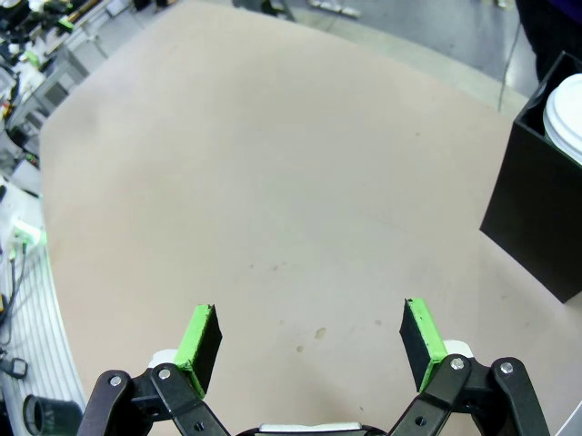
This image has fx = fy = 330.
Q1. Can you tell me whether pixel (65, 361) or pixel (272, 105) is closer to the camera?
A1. pixel (272, 105)

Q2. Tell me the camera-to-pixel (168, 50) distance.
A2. 0.648 metres

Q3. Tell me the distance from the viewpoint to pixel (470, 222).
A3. 0.280 metres

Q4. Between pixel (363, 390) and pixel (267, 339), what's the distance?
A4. 0.098 metres

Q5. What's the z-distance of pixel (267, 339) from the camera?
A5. 0.292 metres

